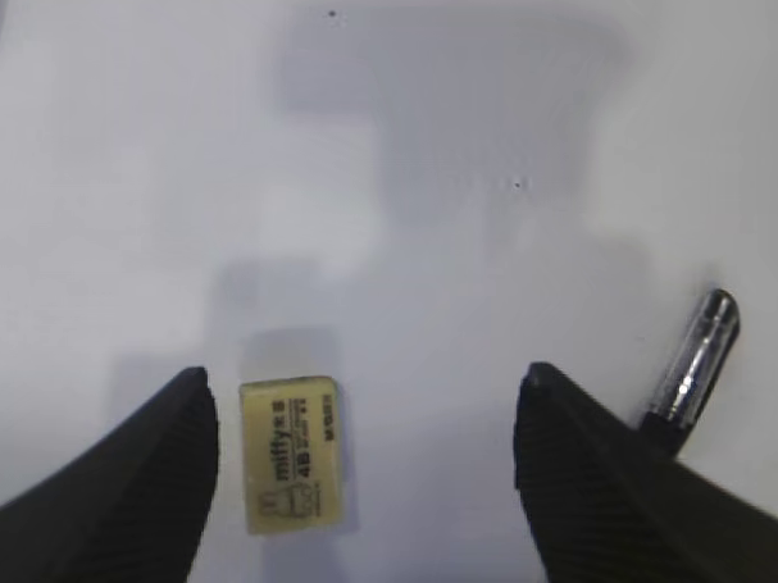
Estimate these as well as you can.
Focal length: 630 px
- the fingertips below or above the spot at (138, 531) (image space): above
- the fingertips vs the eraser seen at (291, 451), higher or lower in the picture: higher
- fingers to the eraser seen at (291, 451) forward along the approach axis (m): 0.012
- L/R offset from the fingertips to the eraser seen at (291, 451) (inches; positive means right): -0.6
